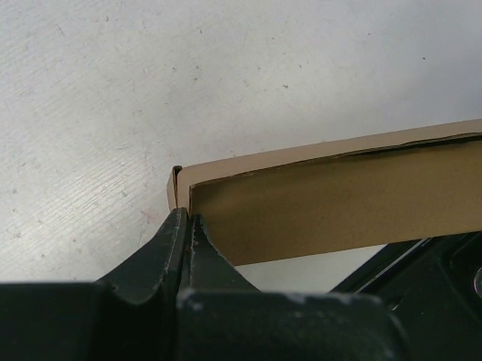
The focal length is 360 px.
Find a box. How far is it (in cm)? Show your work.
Pixel: (415, 184)
Endpoints: (328, 143), (344, 249)
Size in pixels = sqrt((344 - 328)^2 + (249 - 143)^2) = 107 px
Physical size ≈ 5.7 cm
Distance from the camera = focal length * physical size / size in pixels = 360 * 5.7 / 107 = 19.2 cm
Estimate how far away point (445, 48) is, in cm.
30.0
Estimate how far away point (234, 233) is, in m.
0.180
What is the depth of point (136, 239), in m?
0.259
